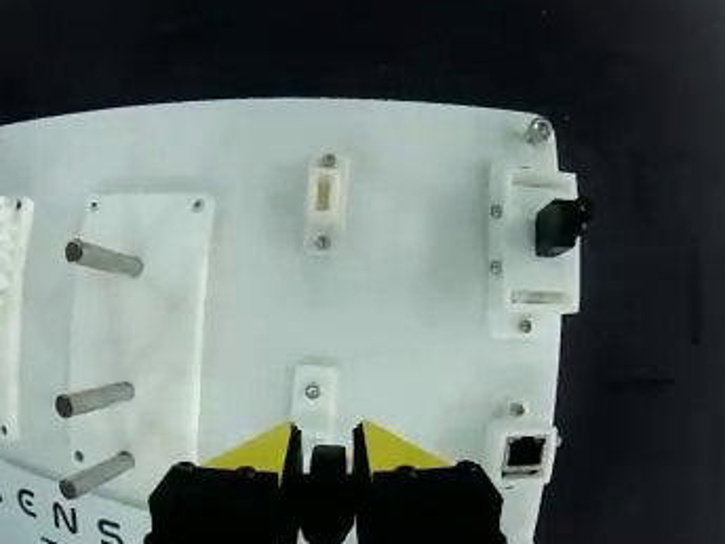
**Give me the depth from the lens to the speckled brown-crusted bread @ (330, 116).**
This photo doesn't show any speckled brown-crusted bread.

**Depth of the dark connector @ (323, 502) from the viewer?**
Around 3.4 inches.

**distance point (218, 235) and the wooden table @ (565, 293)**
I can't find the wooden table in this picture.

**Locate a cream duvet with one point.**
This photo doesn't show any cream duvet.

